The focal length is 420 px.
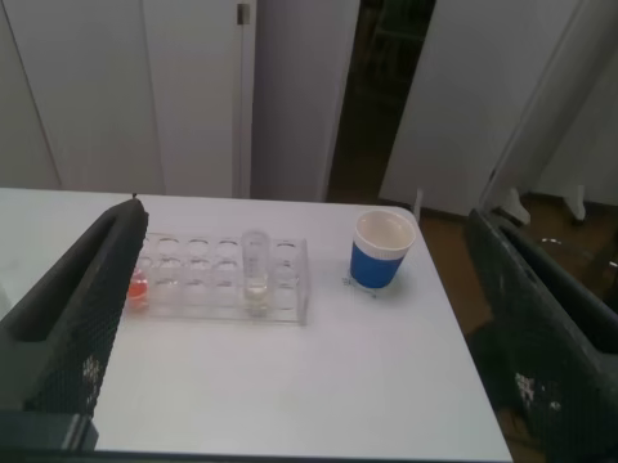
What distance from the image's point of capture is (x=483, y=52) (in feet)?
4.614

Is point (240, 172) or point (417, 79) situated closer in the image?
point (240, 172)

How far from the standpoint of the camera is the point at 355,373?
0.476 m

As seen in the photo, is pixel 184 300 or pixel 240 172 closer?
pixel 184 300

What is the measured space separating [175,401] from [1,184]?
1.380 metres

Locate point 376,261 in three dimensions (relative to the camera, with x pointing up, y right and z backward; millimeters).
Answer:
(-37, 82, -524)

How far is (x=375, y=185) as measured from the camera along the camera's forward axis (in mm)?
2020

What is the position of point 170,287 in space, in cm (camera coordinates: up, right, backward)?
(-6.8, -16.8, -49.3)

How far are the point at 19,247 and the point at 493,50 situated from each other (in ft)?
4.725

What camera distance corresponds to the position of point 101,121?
1.327 meters

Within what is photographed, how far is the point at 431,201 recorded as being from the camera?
1.803 m

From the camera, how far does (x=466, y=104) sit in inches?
60.12

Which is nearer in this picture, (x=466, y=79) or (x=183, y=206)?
(x=183, y=206)

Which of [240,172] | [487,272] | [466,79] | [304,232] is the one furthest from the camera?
[466,79]

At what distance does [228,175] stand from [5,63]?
766 mm

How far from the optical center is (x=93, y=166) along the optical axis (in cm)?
144.8

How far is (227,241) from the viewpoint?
515 millimetres

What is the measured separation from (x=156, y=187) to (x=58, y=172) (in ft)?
1.251

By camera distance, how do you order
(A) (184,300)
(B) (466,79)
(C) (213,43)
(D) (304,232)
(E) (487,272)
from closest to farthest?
(E) (487,272)
(A) (184,300)
(D) (304,232)
(C) (213,43)
(B) (466,79)

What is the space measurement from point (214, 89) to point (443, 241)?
1.109 m

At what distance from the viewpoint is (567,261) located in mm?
1673

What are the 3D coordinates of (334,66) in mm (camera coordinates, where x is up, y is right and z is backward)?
(442, 64, -1130)

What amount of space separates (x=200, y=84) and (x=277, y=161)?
375 mm
